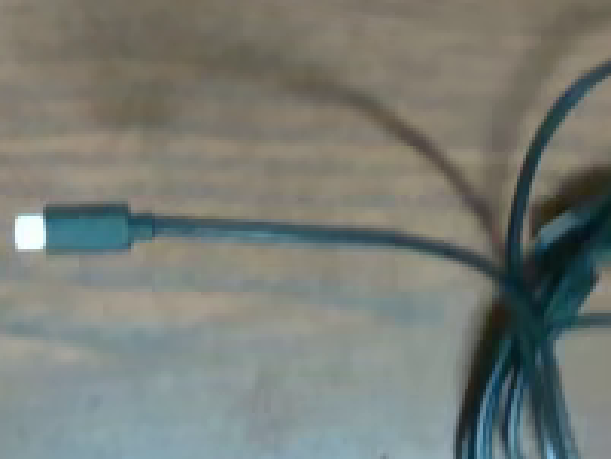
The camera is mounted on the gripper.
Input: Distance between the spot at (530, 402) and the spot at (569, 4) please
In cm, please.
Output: 13.4
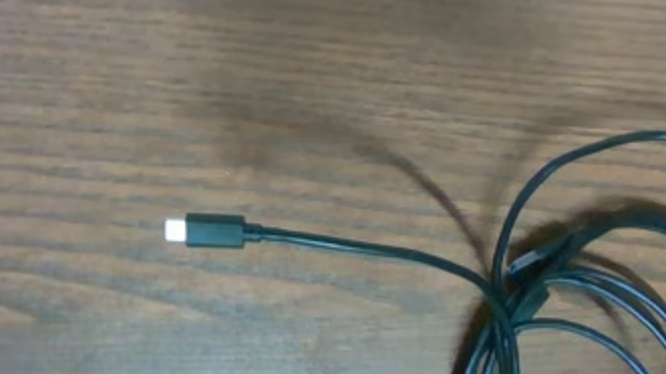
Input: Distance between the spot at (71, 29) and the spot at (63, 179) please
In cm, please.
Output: 6.8
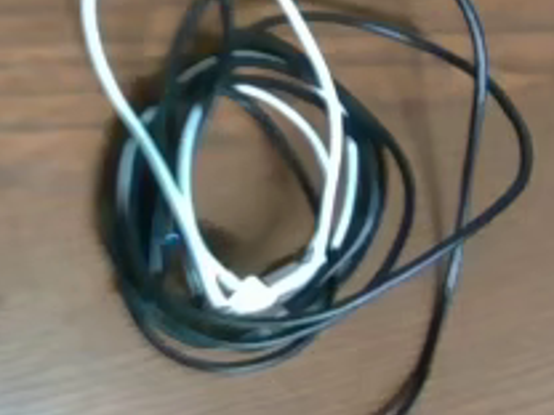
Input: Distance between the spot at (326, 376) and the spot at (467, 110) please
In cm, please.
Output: 14.4
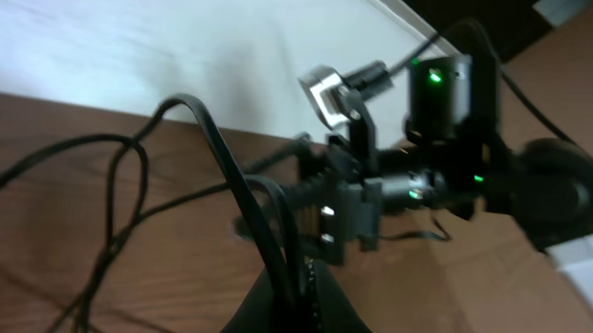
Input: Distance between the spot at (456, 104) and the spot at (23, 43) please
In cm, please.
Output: 47.6
